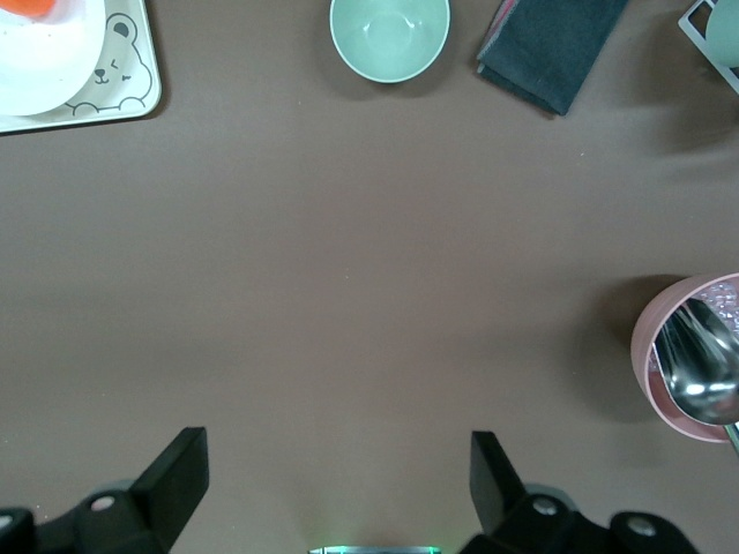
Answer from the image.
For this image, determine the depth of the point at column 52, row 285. approx. 567 millimeters
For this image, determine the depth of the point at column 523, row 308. approx. 565 millimeters
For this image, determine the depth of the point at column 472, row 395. approx. 594 millimeters
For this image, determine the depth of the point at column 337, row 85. approx. 508 millimeters
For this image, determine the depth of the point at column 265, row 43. approx. 500 millimeters
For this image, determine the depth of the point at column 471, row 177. approx. 529 millimeters
